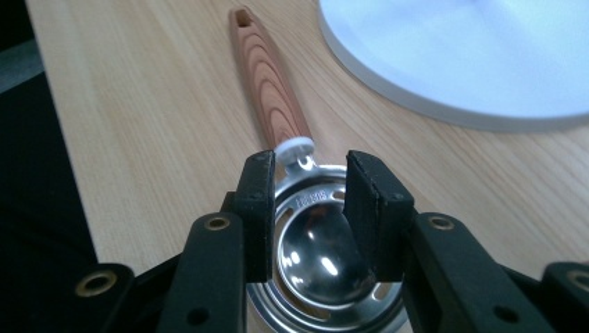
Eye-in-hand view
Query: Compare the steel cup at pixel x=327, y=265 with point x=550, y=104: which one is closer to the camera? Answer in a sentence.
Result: Of the steel cup at pixel x=327, y=265 and point x=550, y=104, the lower depth value goes to the steel cup at pixel x=327, y=265.
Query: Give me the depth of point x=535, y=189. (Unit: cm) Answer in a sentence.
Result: From where the picture was taken, point x=535, y=189 is about 13.9 cm away.
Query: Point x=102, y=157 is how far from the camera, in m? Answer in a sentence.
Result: In this image, the depth of point x=102, y=157 is roughly 0.164 m.
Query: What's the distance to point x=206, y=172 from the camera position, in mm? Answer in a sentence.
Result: The distance from the camera to point x=206, y=172 is 155 mm.
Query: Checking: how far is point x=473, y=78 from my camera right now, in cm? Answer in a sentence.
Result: From the lens, point x=473, y=78 is about 16.0 cm away.
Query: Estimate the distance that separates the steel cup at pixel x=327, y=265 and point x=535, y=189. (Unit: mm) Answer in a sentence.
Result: The direct distance between the steel cup at pixel x=327, y=265 and point x=535, y=189 works out to 111 mm.
